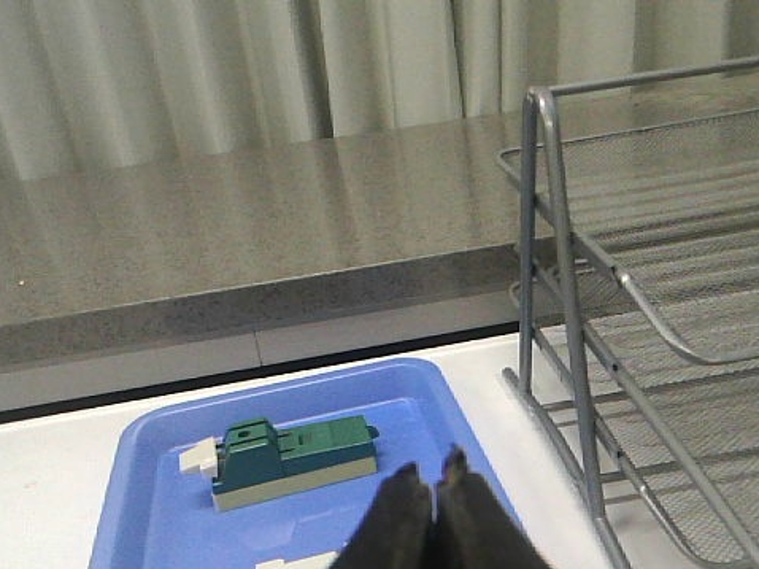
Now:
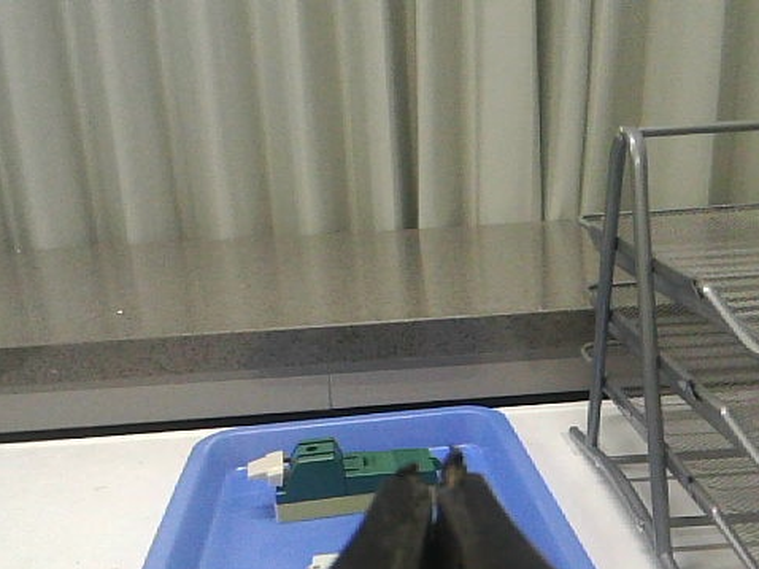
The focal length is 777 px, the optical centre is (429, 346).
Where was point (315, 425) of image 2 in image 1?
[246, 395]
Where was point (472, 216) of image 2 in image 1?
[390, 119]
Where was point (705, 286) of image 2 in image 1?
[624, 275]
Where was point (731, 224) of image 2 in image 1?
[652, 149]
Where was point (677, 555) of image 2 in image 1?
[610, 510]
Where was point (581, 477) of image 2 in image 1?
[517, 425]
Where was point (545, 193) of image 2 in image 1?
[464, 86]
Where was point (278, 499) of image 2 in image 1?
[215, 490]
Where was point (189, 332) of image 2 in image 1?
[99, 306]
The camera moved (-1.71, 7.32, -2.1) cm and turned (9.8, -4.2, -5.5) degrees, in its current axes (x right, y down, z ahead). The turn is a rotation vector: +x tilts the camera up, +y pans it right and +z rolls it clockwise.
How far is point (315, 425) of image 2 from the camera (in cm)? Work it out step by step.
Match in image 1: (246, 395)
Lens distortion: small
With the camera's turn undone = (246, 395) rotated by (-9.8, 4.2, 5.5) degrees = (291, 514)
Parallax in y = 514 − 425 = 89 px
Pixels from centre = 514 − 346 = 168 px
Depth = (focal length × move down − pixels from centre × move ahead) / parallax = (777 × 7.32 − 168 × (-2.1)) / 89 = (5687.64 − (-352.8)) / 89 = 6040.44 / 89 = 67.9 cm
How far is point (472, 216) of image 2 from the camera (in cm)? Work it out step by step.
Match in image 1: (390, 119)
Lens distortion: small
With the camera's turn undone = (390, 119) rotated by (-9.8, 4.2, 5.5) degrees = (462, 258)
Parallax in y = 258 − 216 = 42 px
Pixels from centre = 258 − 346 = -88 px
Depth = (focal length × move down − pixels from centre × move ahead) / parallax = (777 × 7.32 − (-88) × (-2.1)) / 42 = (5687.64 − 184.8) / 42 = 5502.84 / 42 = 131.0 cm
